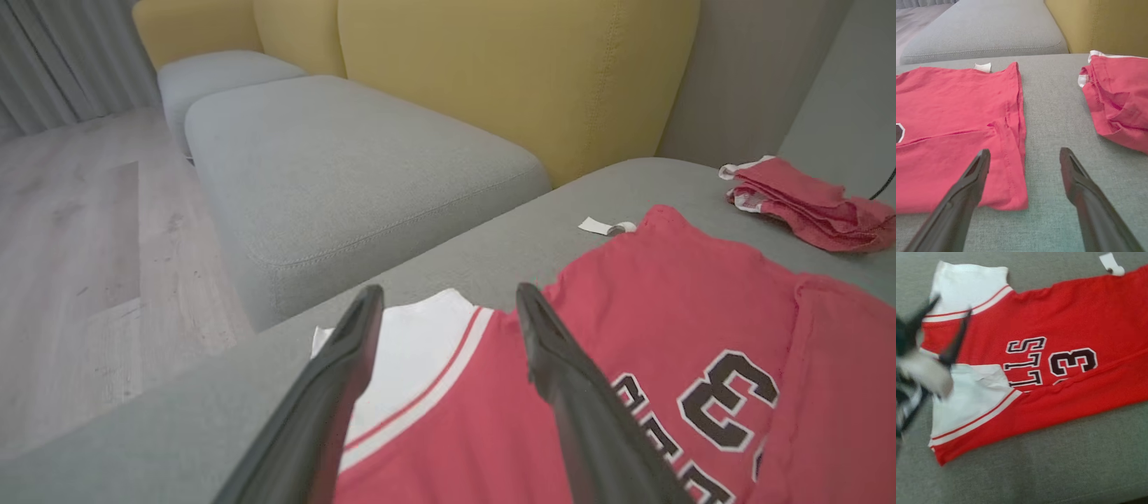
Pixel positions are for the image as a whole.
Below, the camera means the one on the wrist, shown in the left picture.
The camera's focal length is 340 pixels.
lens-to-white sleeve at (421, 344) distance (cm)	25.7
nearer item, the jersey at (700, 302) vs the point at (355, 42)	jersey at (700, 302)
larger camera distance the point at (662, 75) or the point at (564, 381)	point at (662, 75)
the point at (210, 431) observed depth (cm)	22.5
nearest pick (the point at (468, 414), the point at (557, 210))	point at (468, 414)
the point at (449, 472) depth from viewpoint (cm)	19.2
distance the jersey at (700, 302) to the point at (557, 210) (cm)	19.4
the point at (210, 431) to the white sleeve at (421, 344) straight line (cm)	15.4
